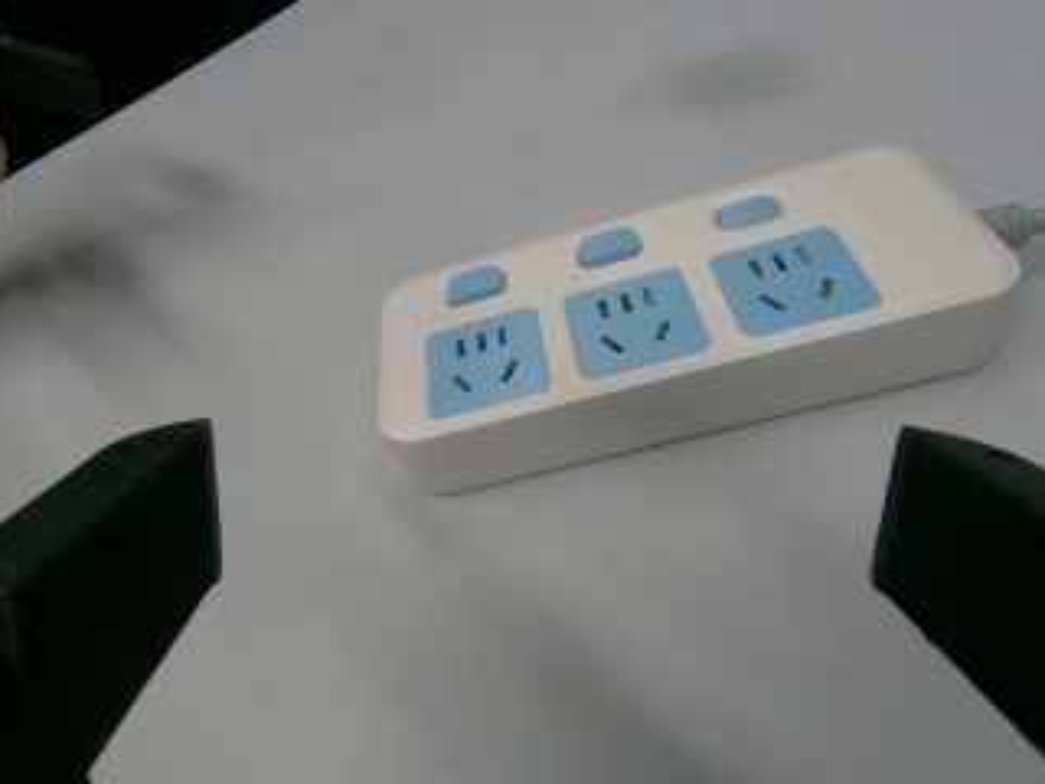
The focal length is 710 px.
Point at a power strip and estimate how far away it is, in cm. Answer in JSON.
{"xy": [801, 289], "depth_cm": 18.3}
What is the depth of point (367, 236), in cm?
31.7
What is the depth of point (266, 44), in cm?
53.4
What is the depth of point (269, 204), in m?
0.366
